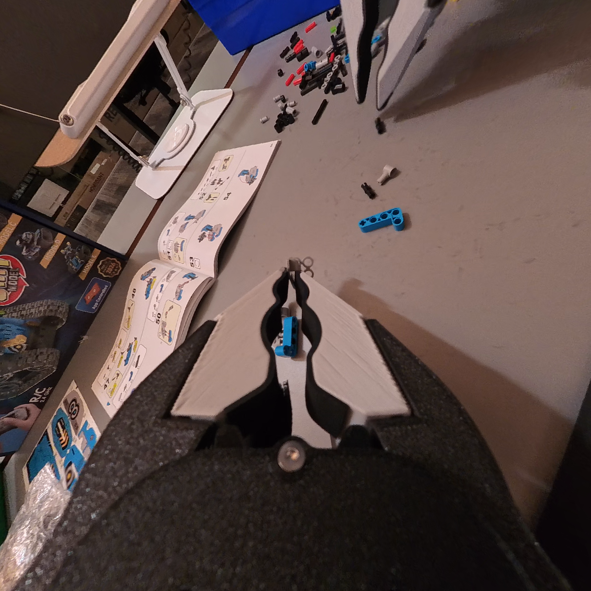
The grey connector at pixel x=386, y=174 has a depth from the camera of 0.198 m.
In camera coordinates, the grey table at pixel x=463, y=288 has a depth of 0.148 m.
The estimated depth of the blue L-shaped beam at pixel x=289, y=336 from the camera is 0.186 m.
